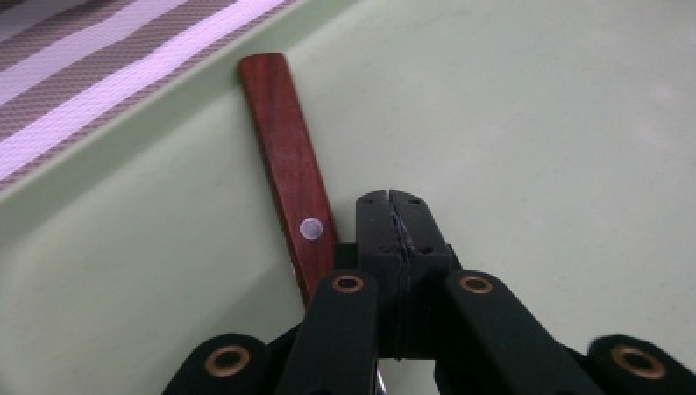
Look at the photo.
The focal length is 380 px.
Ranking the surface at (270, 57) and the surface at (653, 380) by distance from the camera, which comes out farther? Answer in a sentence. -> The surface at (270, 57) is further away.
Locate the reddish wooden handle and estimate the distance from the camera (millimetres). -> (284, 146), 117 mm
